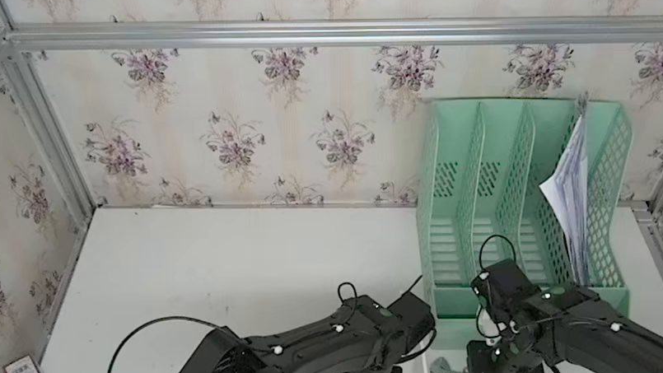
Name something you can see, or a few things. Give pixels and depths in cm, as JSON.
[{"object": "white papers in organizer", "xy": [567, 185], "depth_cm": 88.3}]
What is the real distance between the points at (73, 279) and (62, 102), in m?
0.32
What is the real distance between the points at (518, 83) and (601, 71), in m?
0.14
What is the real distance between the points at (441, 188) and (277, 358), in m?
0.69
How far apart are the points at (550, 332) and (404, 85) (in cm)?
60.4
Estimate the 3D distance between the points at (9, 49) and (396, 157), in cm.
68.0
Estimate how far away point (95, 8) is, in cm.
95.0
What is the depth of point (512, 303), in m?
0.72
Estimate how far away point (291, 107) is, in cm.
110.3
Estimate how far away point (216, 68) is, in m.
1.05
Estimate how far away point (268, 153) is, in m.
1.18
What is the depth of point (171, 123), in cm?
112.7
